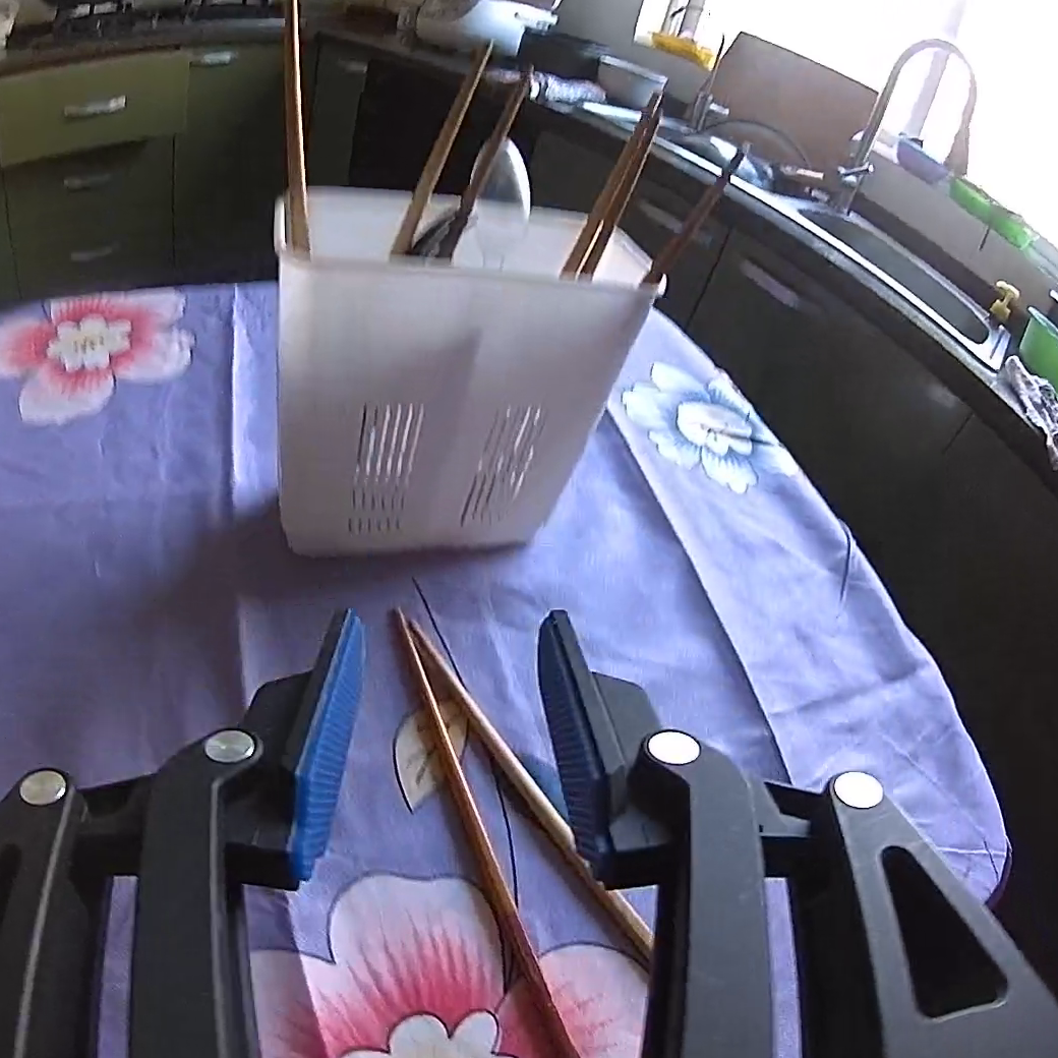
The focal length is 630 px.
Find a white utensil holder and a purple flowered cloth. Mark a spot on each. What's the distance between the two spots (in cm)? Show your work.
White utensil holder: pixel (439, 396), depth ~ 23.6 cm
Purple flowered cloth: pixel (95, 584), depth ~ 25.8 cm
Offset in the image plane ~ 18.2 cm
Depth offset = 25.8 - 23.6 = 2.2 cm
Straight-line distance = sqrt(offset in the image plane**2 + depth offset**2) = sqrt(18.2**2 + 2.2**2) = 18.3 cm
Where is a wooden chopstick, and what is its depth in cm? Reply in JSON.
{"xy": [456, 781], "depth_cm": 22.9}
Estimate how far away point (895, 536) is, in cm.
66.4
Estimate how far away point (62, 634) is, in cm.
23.6
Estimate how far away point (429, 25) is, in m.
1.23
